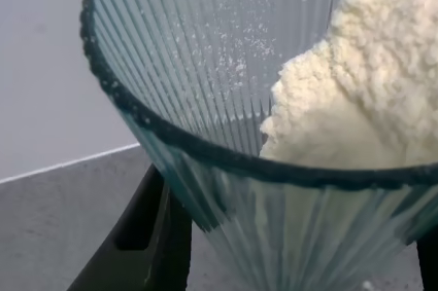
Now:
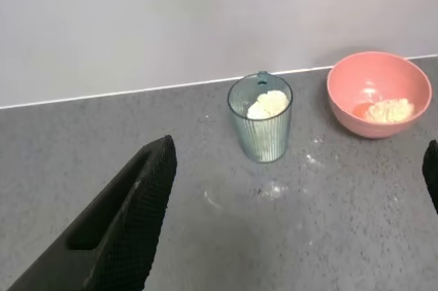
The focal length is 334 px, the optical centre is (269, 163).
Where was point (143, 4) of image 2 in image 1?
[8, 28]
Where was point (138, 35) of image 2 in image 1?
[31, 83]
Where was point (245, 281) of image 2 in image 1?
out of view
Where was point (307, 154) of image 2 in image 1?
[364, 279]
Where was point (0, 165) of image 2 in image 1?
out of view
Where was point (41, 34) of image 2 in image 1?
out of view
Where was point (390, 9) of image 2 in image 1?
out of view
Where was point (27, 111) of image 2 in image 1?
out of view
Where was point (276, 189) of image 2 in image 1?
out of view
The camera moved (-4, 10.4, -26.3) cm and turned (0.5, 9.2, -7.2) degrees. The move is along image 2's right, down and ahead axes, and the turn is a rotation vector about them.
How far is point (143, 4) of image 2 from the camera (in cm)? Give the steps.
Same point in image 1: (8, 28)
Lens distortion: small
With the camera's turn undone = (8, 28) rotated by (-0.5, -9.2, 7.2) degrees = (-67, -29)
Disparity in x = -67 − 143 = -210 px
Pixels from centre = -67 − 269 = -336 px
Depth = (focal length × move right − pixels from centre × move ahead) ÷ disparity = (334 × (-4) − (-336) × (-26.3)) ÷ (-210) = (-1336 − 8836.8) ÷ (-210) = -10172.8 ÷ (-210) = 48.4 cm
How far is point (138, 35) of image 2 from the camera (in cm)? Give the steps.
Same point in image 1: (31, 83)
Lens distortion: small
With the camera's turn undone = (31, 83) rotated by (-0.5, -9.2, 7.2) degrees = (-46, 38)
Disparity in x = -46 − 138 = -184 px
Pixels from centre = -46 − 269 = -315 px
Depth = (focal length × move right − pixels from centre × move ahead) ÷ disparity = (334 × (-4) − (-315) × (-26.3)) ÷ (-184) = (-1336 − 8284.5) ÷ (-184) = -9620.5 ÷ (-184) = 52.3 cm
